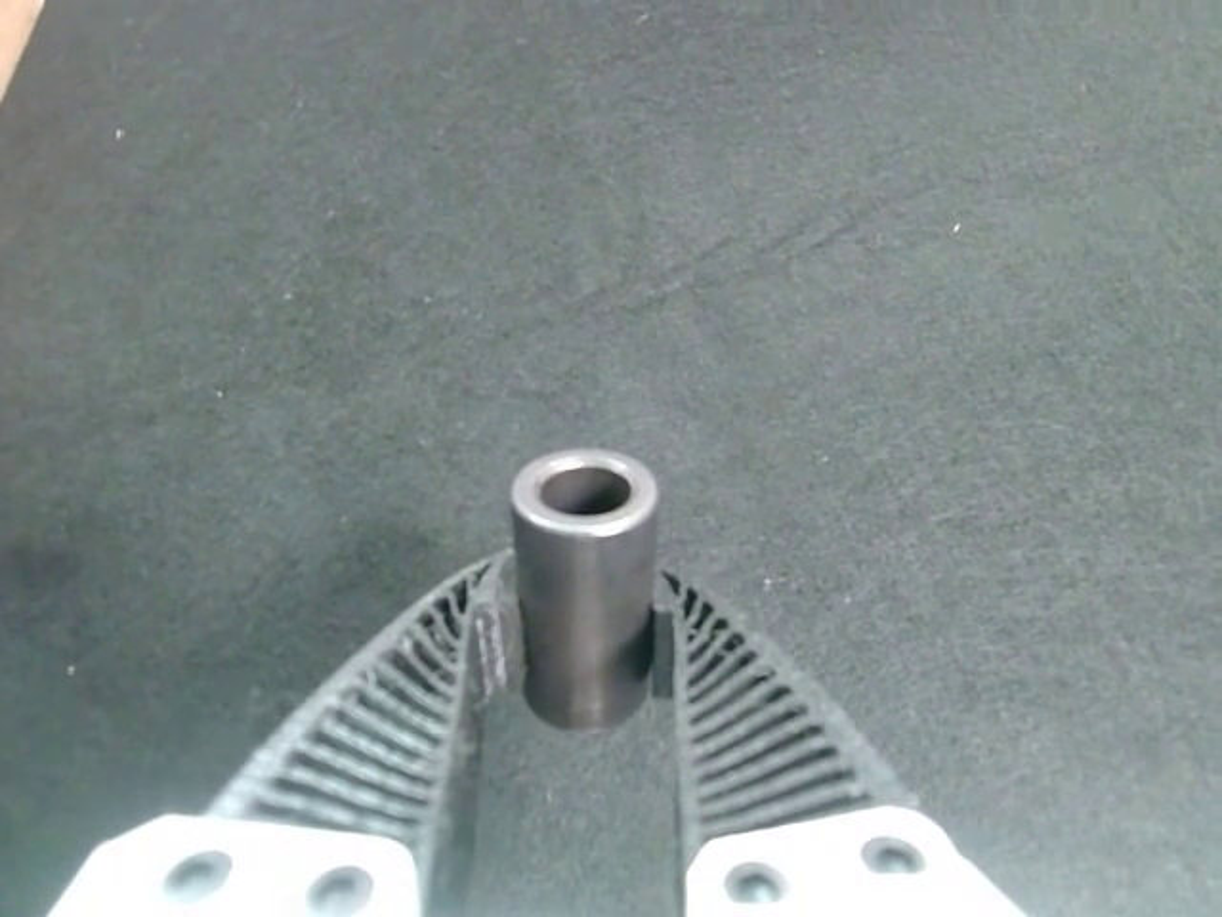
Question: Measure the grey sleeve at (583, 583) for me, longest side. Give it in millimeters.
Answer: 42 millimeters

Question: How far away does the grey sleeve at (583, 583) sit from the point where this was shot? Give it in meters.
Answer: 0.114 meters

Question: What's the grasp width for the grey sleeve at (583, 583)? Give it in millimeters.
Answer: 19 millimeters

